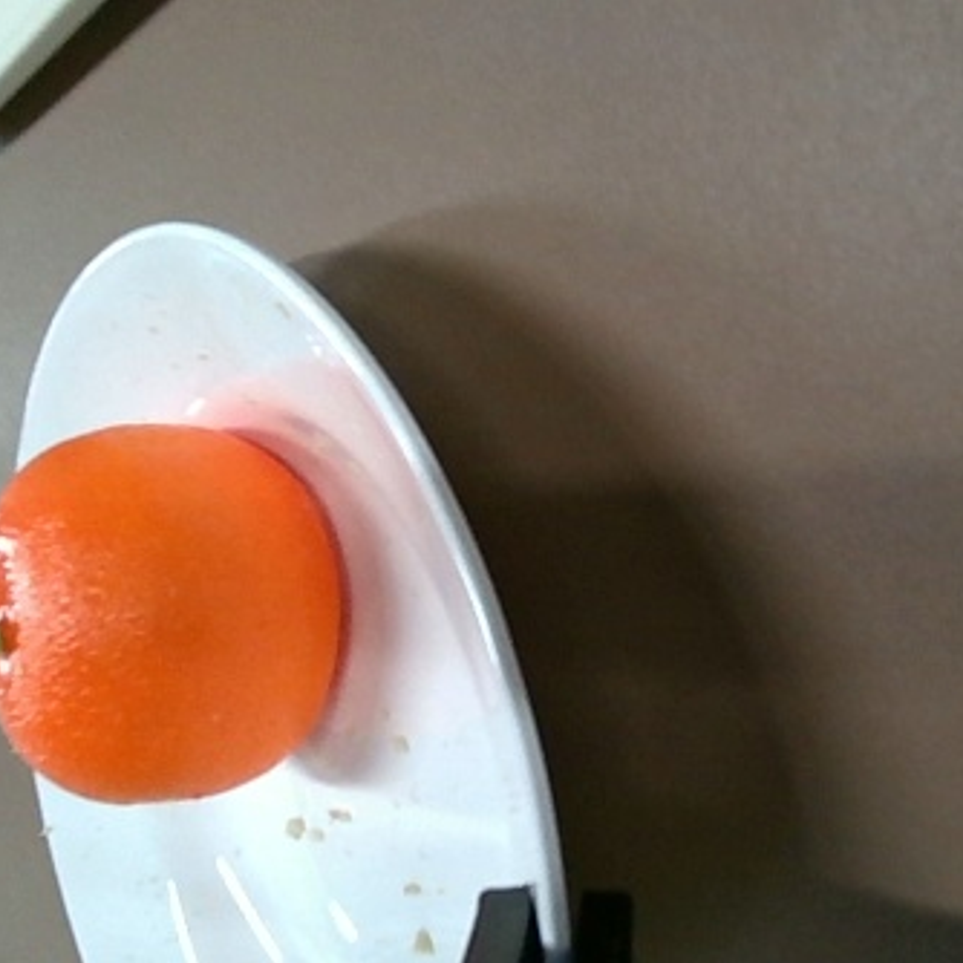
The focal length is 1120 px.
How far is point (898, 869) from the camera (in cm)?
16.1
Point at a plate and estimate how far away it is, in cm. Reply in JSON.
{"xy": [272, 909], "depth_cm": 25.5}
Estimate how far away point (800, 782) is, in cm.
17.0
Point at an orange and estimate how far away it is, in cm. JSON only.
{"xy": [157, 566], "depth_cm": 18.4}
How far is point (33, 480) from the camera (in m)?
0.192
